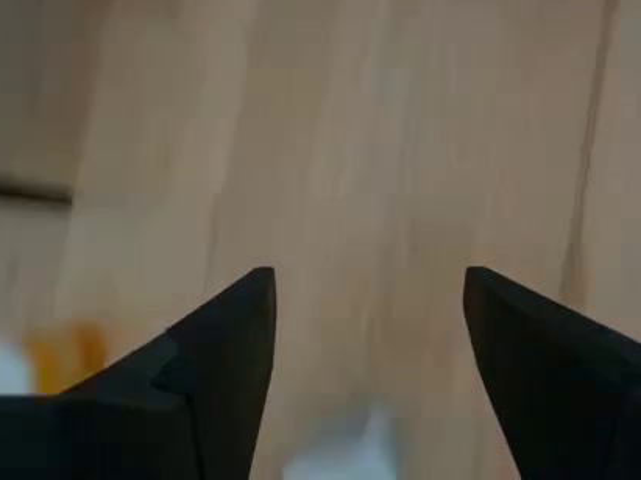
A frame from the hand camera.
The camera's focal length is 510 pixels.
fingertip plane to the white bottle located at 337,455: 10.6 centimeters
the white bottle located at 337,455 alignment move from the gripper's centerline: 0.4 centimeters to the left, 15.8 centimeters down
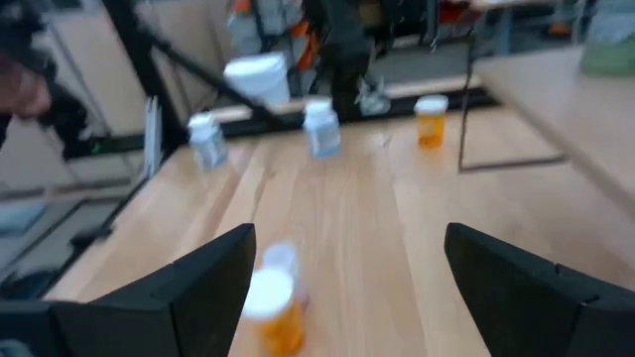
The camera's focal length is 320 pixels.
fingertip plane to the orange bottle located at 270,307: 8.9 centimeters
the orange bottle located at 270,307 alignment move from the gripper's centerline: 4.6 centimeters to the left, 11.2 centimeters down
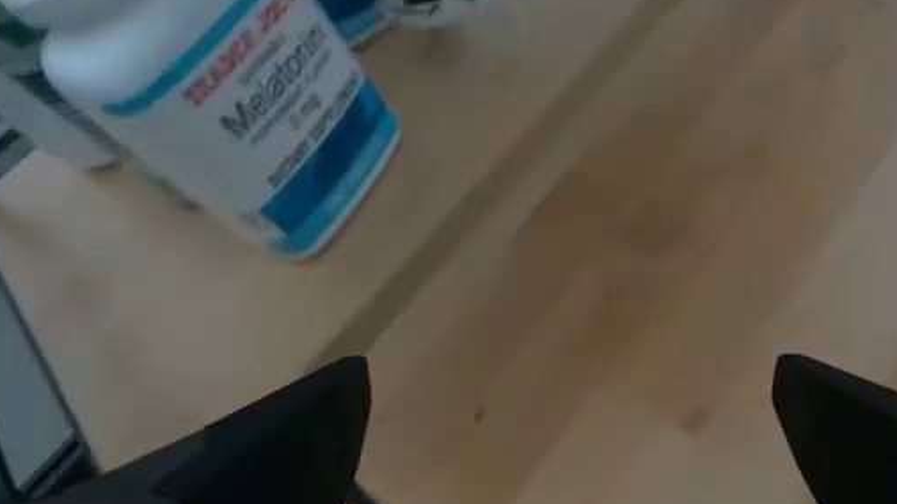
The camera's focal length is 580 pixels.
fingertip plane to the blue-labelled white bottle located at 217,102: 2.0 centimeters
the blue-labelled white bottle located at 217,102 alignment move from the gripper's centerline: 6.9 centimeters to the left, 5.1 centimeters up
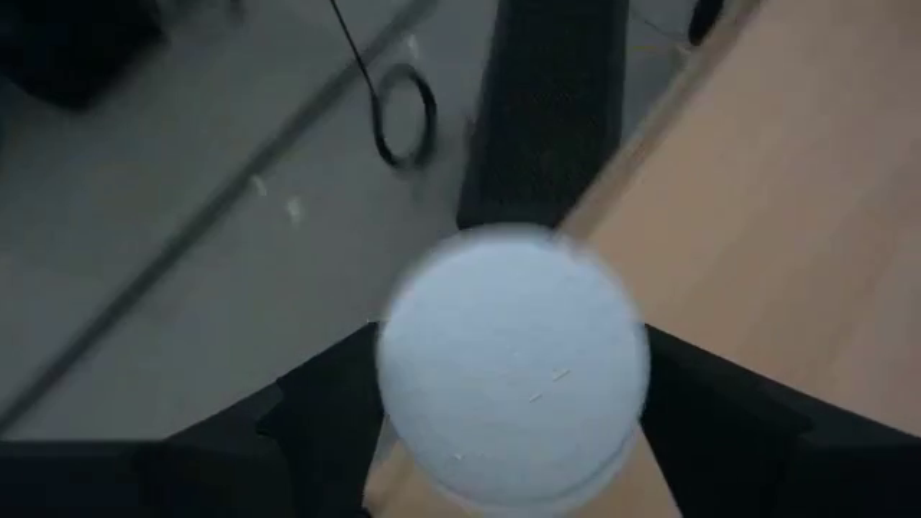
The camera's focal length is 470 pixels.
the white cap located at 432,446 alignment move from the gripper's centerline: 1.6 centimeters to the left, 0.6 centimeters down
